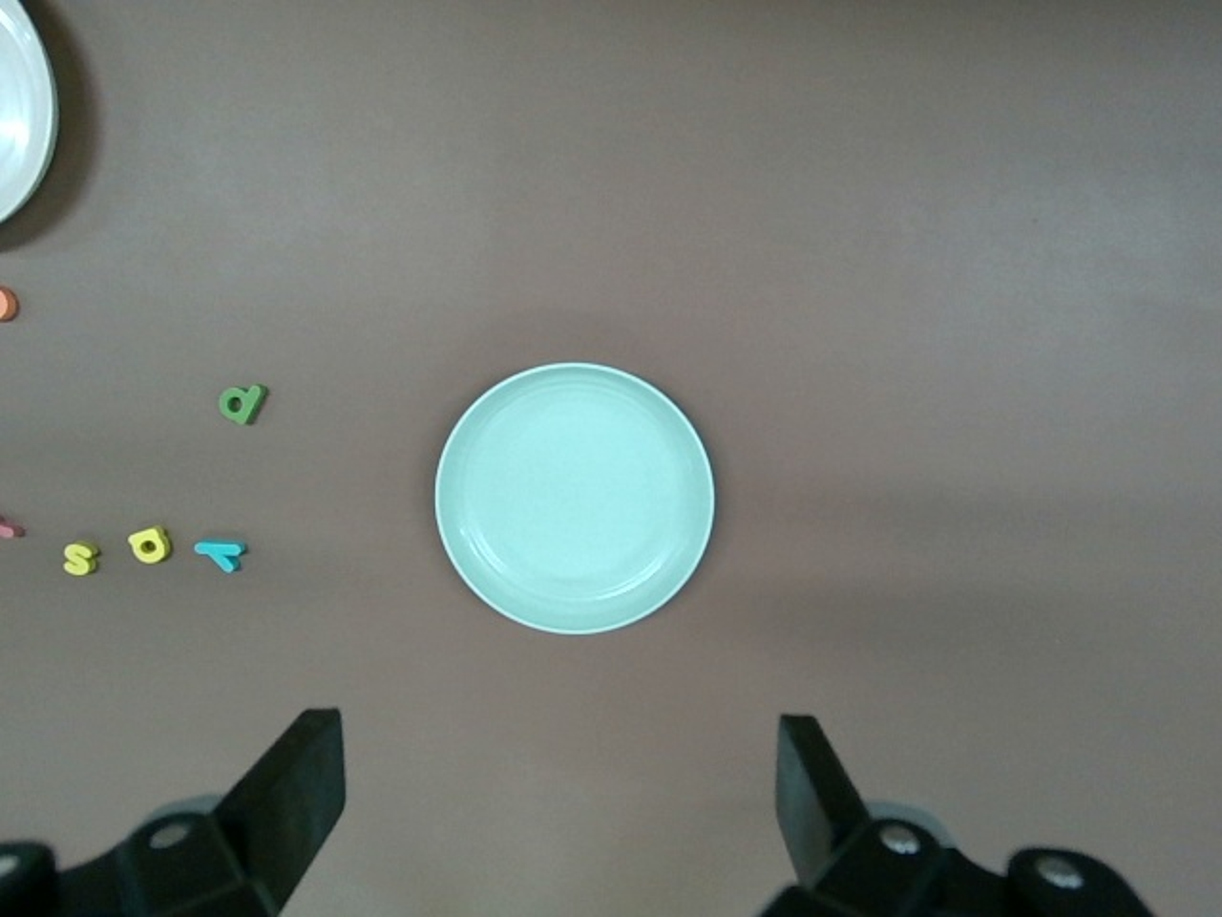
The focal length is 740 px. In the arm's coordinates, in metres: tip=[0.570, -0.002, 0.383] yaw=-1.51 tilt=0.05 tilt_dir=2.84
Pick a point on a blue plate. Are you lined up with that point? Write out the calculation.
Blue plate: pixel (575, 476)
Going straight down, the gripper lands at: (605, 458)
Offset right in the image ~ -0.022 m
Offset up in the image ~ -0.013 m
Image right, in the arm's axes = (cos(yaw), sin(yaw)) = (cos(-1.51), sin(-1.51)) = (0.061, -0.998)
Image up, in the arm's axes = (-sin(yaw), cos(yaw)) = (0.998, 0.061)
Move = offset right * image right + offset up * image up = -0.022 * (0.061, -0.998) + (-0.013) * (0.998, 0.061) = (-0.014, 0.021) m
Target = tip + move = (0.570, -0.002) + (-0.014, 0.021) = (0.556, 0.019) m
Length of the move = sqrt((-0.014)**2 + 0.021**2) = 0.025 m
Lined up (within 0.02 m)? 0.025 >= 0.02, so no
